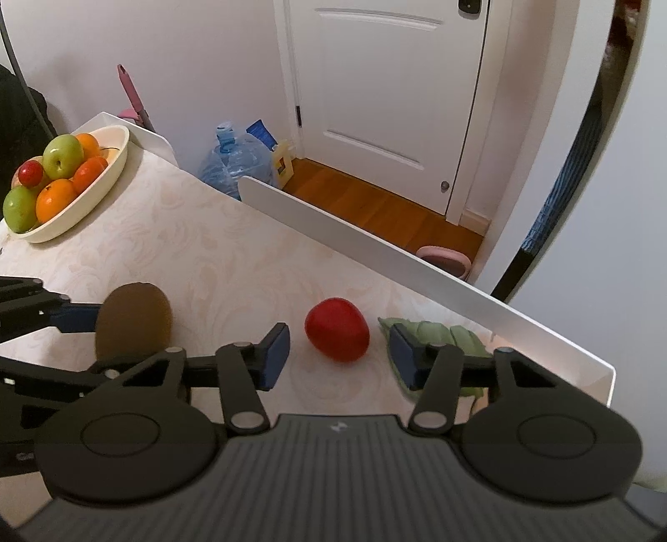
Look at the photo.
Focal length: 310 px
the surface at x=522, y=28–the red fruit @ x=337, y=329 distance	93cm
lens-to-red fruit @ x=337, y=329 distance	15cm
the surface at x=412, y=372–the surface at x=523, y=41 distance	95cm
